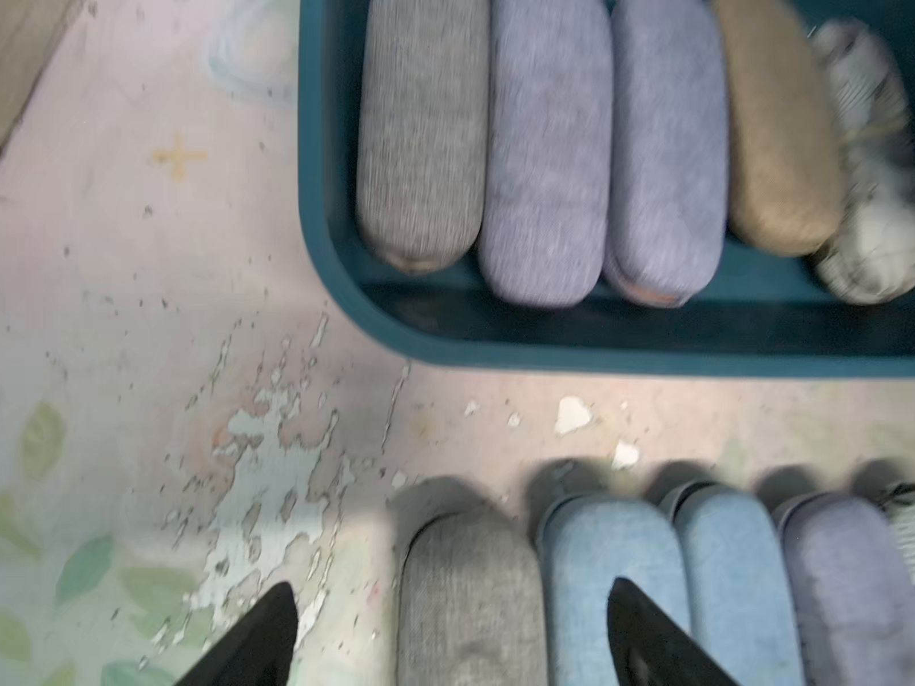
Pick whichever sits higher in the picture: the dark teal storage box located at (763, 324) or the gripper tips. the dark teal storage box located at (763, 324)
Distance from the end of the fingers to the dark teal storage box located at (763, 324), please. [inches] 9
